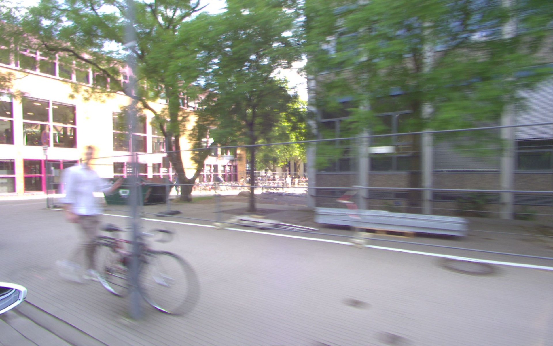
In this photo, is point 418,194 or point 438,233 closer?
point 438,233

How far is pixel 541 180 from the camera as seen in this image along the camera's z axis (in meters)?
10.3

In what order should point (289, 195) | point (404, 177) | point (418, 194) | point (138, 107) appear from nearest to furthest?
point (138, 107) < point (418, 194) < point (404, 177) < point (289, 195)

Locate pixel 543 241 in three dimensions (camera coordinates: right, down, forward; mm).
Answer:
(5230, 1199, 5552)

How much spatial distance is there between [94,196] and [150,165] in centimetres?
2873

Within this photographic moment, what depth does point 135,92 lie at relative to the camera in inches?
115

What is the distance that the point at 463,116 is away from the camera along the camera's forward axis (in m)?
4.77

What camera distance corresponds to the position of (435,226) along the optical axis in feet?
18.4

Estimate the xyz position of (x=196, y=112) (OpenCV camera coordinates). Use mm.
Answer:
(-2369, -1882, 8376)

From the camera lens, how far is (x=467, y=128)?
5.06m

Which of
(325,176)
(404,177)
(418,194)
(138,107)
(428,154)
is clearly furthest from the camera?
(325,176)

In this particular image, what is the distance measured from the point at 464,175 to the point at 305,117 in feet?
26.8

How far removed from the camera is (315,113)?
8.78m

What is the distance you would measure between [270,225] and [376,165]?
842 cm

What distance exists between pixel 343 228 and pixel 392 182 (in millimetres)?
7136

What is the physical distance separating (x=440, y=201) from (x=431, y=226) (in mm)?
7403

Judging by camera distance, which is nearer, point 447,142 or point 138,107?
point 138,107

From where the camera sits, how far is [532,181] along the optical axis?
10392mm

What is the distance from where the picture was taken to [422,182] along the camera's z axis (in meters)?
7.35

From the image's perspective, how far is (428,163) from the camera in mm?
11644

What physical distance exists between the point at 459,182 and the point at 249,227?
9.36 m

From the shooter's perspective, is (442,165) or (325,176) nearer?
(442,165)

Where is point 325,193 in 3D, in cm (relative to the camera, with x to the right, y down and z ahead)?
(255, 77, 1468)
